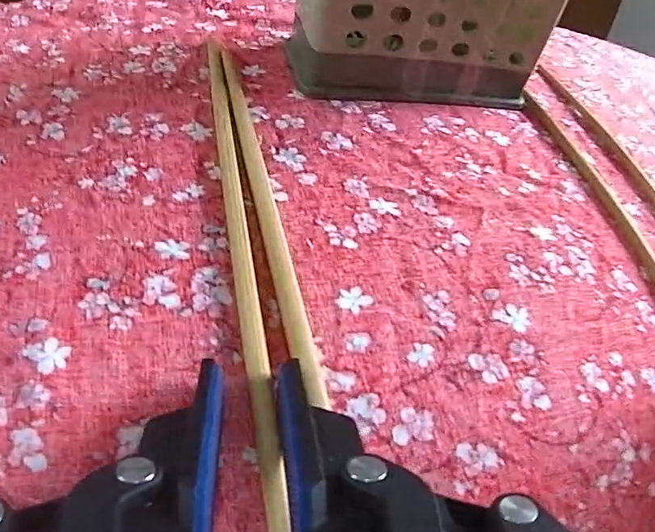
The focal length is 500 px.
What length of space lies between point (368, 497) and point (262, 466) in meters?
0.05

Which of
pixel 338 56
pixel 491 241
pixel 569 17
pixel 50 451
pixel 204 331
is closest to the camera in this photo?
pixel 50 451

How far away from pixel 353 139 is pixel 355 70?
37mm

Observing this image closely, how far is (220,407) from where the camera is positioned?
102 mm

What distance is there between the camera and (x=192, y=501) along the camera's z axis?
0.232 ft

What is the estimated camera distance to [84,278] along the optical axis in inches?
5.42

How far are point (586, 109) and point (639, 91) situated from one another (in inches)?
4.93

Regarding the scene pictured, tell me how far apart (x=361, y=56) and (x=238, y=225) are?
10.5 cm

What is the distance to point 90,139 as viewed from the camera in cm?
17.6

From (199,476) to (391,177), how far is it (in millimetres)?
144

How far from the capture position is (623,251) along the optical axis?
7.74 inches

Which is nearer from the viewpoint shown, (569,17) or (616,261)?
(616,261)

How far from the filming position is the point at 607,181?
23.1 cm

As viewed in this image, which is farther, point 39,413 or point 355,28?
point 355,28

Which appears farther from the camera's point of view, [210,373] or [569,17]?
[569,17]

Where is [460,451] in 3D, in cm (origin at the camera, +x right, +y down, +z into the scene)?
(3.8, 5.2, 12.9)

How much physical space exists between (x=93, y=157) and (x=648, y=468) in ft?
0.76

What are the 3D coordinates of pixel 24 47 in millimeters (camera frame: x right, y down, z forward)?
(-158, -119, 210)

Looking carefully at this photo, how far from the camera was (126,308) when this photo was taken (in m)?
0.14

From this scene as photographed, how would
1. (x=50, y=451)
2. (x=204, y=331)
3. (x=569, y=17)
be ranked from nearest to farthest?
1. (x=50, y=451)
2. (x=204, y=331)
3. (x=569, y=17)

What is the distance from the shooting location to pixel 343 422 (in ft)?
0.32

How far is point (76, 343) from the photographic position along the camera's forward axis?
125 millimetres

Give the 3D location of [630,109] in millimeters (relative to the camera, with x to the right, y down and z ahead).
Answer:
(227, -110, 302)
